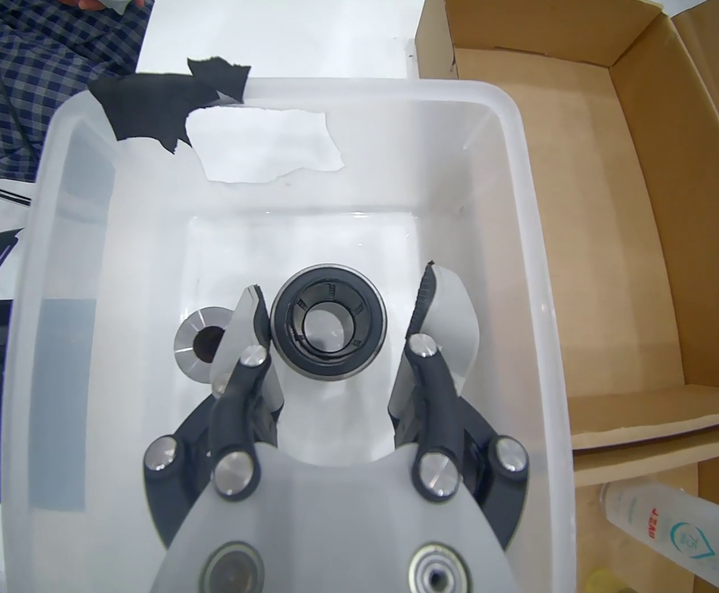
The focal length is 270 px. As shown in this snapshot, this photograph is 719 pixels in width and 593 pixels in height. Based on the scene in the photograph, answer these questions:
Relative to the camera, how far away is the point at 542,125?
0.226 metres

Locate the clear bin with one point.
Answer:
[280, 89]

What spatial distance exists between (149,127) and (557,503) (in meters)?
0.223

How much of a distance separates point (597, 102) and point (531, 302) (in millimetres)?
281

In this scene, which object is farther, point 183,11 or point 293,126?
point 183,11

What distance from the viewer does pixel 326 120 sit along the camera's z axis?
119 millimetres

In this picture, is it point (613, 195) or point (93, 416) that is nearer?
point (93, 416)

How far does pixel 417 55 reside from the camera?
8.84 inches

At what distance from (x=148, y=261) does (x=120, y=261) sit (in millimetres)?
18

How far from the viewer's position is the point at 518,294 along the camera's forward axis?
0.107 metres

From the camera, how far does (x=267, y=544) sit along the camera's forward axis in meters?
0.048

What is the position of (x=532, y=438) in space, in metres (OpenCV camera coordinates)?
(0.064, 0.053, 0.100)

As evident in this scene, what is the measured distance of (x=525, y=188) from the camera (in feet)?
0.352

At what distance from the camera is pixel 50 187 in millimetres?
91

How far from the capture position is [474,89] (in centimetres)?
10.9

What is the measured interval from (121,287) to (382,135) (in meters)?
0.183

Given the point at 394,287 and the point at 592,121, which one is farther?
the point at 592,121

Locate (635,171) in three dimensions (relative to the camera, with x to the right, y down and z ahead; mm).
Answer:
(248, -112, 227)
